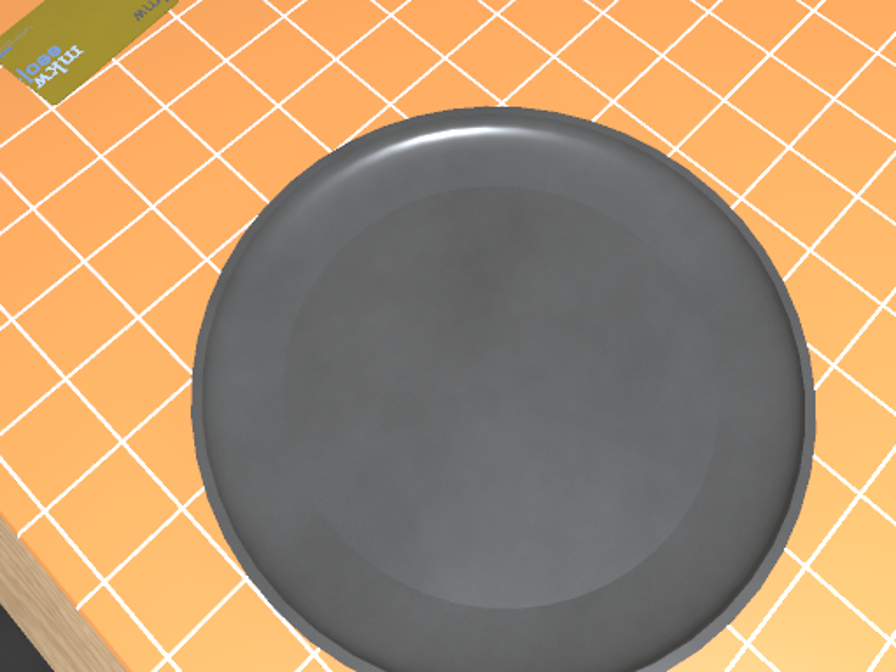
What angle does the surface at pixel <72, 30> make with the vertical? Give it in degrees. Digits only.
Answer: 90
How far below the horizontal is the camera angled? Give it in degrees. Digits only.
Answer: 71
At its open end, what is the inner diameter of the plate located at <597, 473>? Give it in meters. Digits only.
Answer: 0.244
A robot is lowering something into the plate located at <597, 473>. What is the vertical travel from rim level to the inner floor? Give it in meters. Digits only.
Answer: 0.015
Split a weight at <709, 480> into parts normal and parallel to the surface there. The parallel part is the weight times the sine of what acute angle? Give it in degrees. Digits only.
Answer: 11
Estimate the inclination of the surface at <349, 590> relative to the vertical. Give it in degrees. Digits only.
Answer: 74
